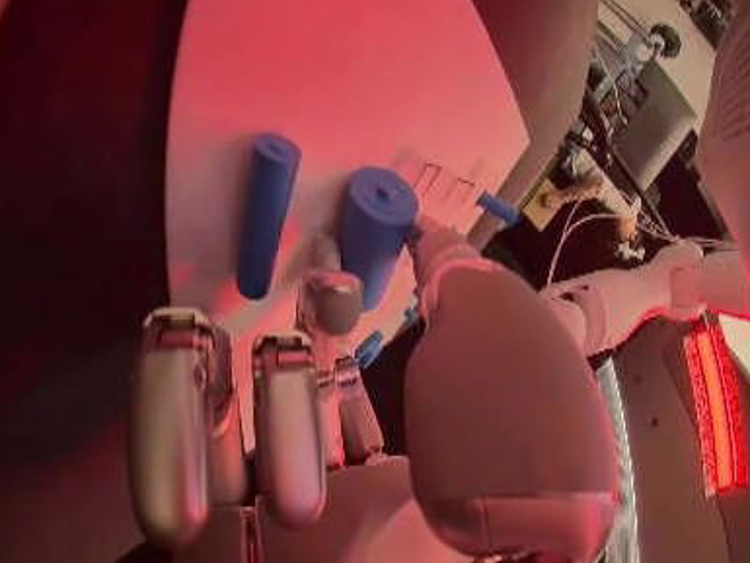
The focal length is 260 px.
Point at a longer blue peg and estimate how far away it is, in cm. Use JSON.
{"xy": [267, 211], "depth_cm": 7.0}
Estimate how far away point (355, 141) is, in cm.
10.1
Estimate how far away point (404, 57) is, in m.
0.087
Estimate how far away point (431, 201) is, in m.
0.166
